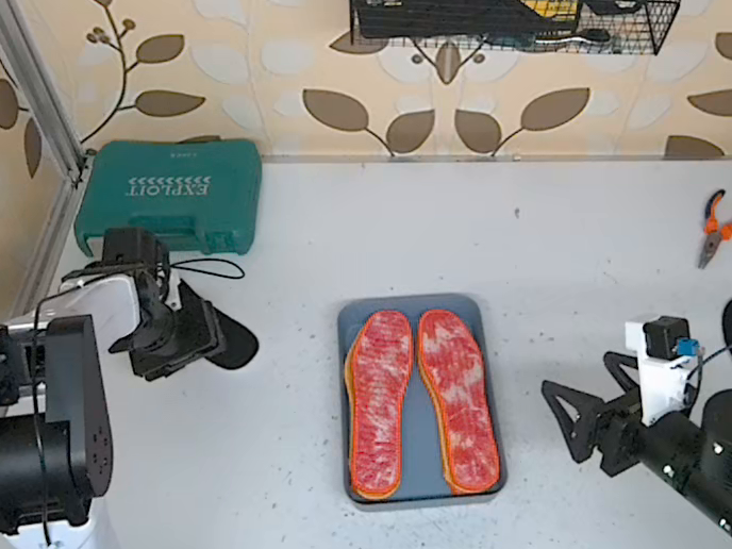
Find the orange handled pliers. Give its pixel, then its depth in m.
(715, 230), 1.131 m
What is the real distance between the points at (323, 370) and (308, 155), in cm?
40.6
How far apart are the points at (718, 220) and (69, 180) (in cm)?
101.1
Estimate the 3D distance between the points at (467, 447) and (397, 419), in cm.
8.9
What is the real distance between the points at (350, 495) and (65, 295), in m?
0.395
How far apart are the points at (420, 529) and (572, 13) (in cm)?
59.5
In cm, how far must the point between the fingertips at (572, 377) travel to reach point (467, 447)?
18.6
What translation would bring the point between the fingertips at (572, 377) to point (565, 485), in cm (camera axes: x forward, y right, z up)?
11.8, 1.8, -14.5
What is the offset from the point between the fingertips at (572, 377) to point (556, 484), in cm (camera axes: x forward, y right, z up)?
12.4, 0.9, -14.6
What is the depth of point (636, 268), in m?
1.101
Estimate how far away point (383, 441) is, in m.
0.914
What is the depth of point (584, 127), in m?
1.216
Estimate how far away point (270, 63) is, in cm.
112.4
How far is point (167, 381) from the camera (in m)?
0.934
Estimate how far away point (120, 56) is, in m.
1.121
